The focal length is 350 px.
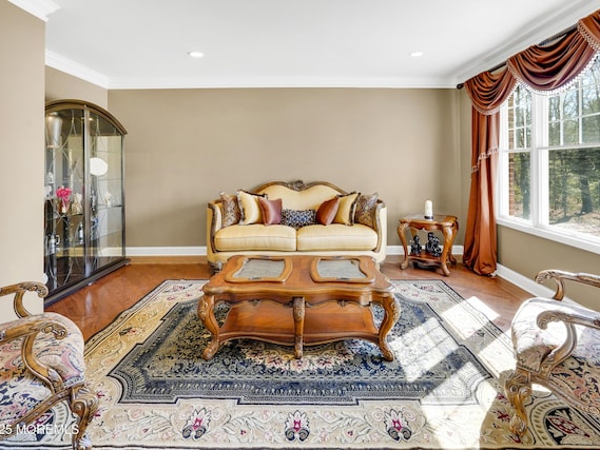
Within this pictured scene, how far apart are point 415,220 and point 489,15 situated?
86.9 inches

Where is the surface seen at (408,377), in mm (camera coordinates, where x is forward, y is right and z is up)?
(2000, 633, -889)

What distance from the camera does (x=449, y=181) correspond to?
4.87m

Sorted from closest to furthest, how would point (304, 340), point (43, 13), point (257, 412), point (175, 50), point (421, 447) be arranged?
point (421, 447), point (257, 412), point (304, 340), point (43, 13), point (175, 50)

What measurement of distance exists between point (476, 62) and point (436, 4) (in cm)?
172

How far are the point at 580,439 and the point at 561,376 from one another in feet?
1.48

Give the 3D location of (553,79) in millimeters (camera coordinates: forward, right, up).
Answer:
(2827, 2111, 1212)

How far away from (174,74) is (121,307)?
3.10 metres

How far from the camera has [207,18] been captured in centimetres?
299

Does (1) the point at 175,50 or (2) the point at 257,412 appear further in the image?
(1) the point at 175,50

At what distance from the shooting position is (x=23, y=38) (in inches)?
102

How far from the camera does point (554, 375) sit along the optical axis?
1.35 meters

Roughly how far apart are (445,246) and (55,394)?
151 inches

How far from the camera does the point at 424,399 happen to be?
1.80m

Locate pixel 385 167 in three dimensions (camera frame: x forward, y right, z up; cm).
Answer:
(490, 122, 82)

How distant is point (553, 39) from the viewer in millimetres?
2922

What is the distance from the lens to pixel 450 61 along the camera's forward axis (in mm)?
4061

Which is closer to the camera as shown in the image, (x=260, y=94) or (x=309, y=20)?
(x=309, y=20)

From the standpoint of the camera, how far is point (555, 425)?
1585 mm

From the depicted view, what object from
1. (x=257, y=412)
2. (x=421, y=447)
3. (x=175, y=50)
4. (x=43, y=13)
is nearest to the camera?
(x=421, y=447)

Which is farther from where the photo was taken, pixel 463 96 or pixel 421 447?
pixel 463 96

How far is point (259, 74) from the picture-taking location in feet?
15.2

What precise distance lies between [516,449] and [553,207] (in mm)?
2610
